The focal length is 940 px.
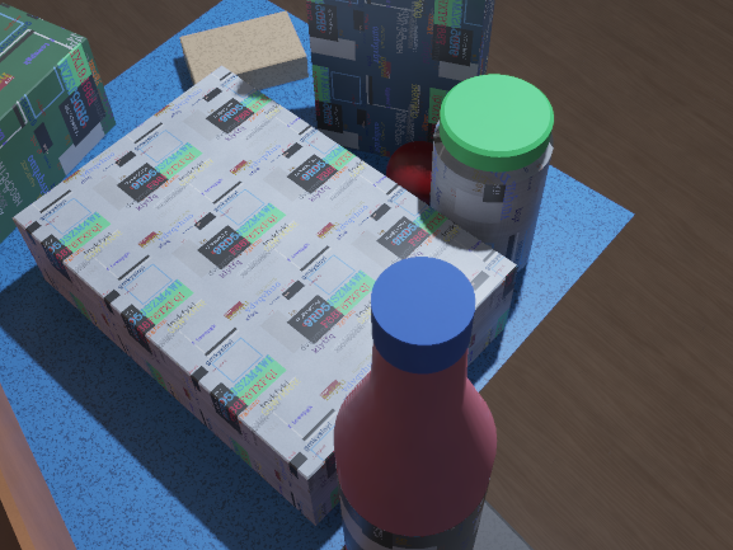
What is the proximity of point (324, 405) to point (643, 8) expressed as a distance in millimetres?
1653

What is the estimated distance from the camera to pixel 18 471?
0.405 m

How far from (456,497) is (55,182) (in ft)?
1.226

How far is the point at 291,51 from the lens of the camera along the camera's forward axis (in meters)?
0.630

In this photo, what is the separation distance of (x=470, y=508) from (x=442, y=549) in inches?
1.21

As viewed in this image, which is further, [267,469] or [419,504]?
[267,469]

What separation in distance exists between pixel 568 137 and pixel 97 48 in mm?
924

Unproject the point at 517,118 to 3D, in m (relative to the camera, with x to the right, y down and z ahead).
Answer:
(0.074, -0.077, 0.462)

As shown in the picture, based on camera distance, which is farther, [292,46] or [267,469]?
[292,46]

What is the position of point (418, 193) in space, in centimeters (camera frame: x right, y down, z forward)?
(3.1, -4.8, 55.4)

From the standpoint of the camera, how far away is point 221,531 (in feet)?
1.535

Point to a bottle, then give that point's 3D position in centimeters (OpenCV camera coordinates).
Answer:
(414,431), at (1.6, 5.1, 30.5)

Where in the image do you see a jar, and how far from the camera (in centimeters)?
(493, 161), 45.5 centimeters

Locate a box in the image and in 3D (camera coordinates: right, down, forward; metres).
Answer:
(249, 51), at (-0.079, -0.150, 0.631)

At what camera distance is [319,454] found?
0.424m

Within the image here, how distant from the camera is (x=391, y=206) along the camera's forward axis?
50.3 cm

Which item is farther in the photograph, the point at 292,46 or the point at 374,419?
the point at 292,46

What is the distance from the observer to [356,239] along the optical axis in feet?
1.610

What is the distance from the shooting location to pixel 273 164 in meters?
0.521

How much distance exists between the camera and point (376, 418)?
0.311 m
